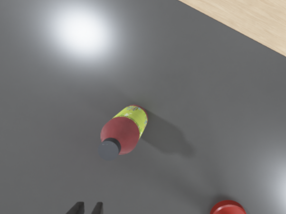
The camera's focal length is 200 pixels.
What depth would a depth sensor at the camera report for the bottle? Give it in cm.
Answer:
30.9
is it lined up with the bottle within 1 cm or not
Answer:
No
